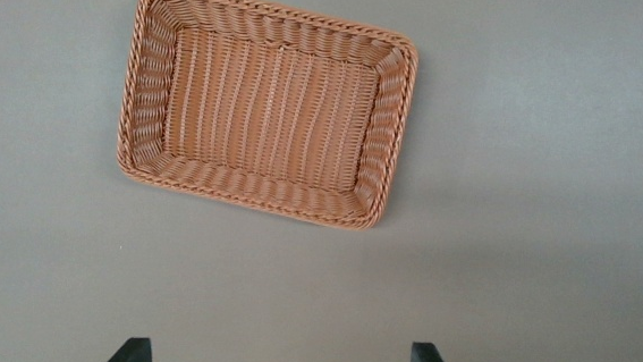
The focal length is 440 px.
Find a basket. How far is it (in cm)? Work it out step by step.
Position in the image: (262, 104)
Edges: (127, 74), (401, 138)
Size in the image = √((401 - 127)² + (138 - 74)²) = 281 px
Physical size ≈ 34.5 cm
Depth = focal length × physical size / size in the image = 440 × 34.5 / 281 = 54.0 cm
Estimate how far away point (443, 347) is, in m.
0.636
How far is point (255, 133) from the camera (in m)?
0.599
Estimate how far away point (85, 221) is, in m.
0.621
